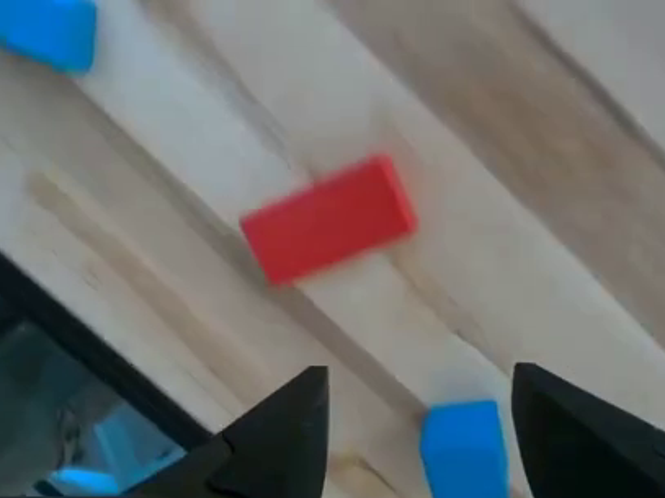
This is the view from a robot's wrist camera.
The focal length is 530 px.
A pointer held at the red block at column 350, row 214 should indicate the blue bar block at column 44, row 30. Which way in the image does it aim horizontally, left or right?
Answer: Left
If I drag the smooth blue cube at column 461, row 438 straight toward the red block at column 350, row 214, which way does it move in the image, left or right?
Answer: Left
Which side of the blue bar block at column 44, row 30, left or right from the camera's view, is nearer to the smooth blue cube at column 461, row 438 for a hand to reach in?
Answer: Right
